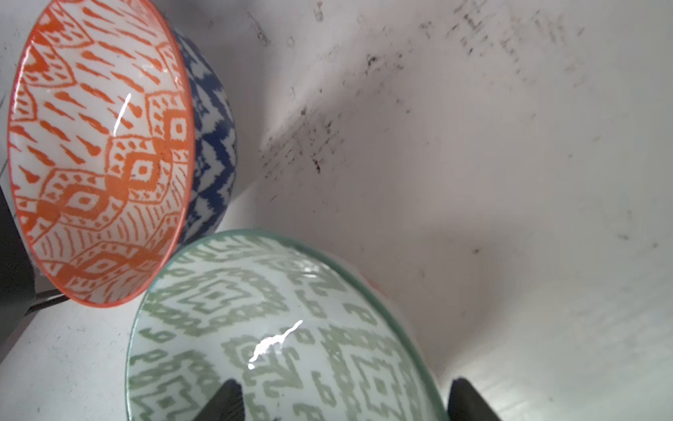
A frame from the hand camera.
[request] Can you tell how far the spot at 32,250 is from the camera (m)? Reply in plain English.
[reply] Looks like 0.148 m.
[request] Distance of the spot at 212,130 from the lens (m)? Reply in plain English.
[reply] 0.121 m, roughly.
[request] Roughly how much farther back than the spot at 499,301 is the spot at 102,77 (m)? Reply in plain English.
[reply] 0.043 m.
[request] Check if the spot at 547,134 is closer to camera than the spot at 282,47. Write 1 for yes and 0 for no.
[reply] 1
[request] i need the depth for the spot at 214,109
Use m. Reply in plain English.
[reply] That's 0.123 m.
